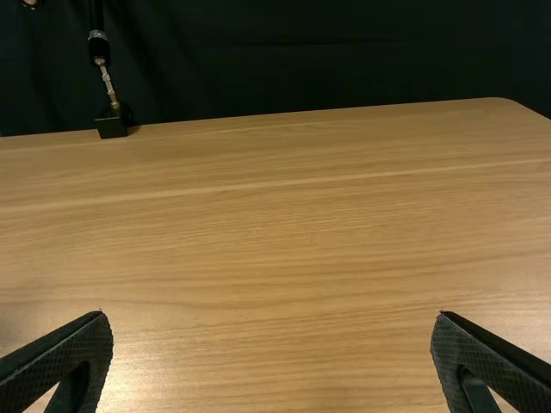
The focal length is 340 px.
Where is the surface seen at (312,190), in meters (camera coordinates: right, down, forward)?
(0.051, -0.021, 0.403)

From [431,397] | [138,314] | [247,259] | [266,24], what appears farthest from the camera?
[266,24]

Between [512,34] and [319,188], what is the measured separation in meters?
0.546

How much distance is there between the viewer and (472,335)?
2.97 inches

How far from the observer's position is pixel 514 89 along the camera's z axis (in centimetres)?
67.8

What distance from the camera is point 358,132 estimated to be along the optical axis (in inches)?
20.71

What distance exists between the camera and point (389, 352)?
0.235m

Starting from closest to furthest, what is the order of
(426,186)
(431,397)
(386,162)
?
1. (431,397)
2. (426,186)
3. (386,162)

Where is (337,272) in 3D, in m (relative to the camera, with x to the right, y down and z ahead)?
(0.060, 0.057, 0.298)

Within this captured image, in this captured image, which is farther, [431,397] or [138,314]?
[138,314]

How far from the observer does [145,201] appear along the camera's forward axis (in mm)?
405

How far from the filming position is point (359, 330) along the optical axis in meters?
0.250

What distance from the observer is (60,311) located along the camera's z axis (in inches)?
11.04

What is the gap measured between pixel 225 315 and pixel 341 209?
175 millimetres

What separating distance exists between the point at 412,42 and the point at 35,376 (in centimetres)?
73.9

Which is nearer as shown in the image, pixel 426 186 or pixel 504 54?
pixel 426 186

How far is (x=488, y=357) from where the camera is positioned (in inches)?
2.73

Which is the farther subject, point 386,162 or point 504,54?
point 504,54

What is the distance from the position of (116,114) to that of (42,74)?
0.237m

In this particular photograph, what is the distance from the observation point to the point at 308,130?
21.25 inches

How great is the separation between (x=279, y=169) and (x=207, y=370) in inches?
10.94

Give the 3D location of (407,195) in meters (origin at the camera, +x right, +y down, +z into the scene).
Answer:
(0.158, -0.014, 0.384)

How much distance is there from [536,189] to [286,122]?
1.183ft
